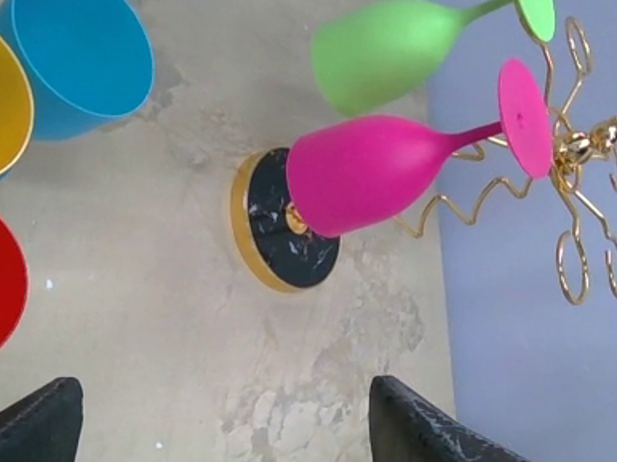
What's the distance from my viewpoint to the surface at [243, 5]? 69.1 centimetres
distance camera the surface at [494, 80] 97.3 centimetres
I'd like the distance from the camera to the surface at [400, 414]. 11.9 centimetres
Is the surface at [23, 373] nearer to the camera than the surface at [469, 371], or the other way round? the surface at [23, 373]
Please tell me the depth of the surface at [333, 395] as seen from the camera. 69.5 centimetres
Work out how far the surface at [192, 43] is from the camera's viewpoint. 62.1 centimetres
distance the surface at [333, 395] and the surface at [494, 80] 55.4 centimetres
